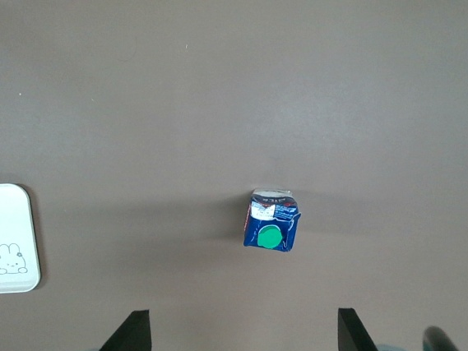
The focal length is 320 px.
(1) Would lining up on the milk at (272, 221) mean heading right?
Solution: Yes
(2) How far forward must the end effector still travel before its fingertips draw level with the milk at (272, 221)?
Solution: Something like 270 mm.
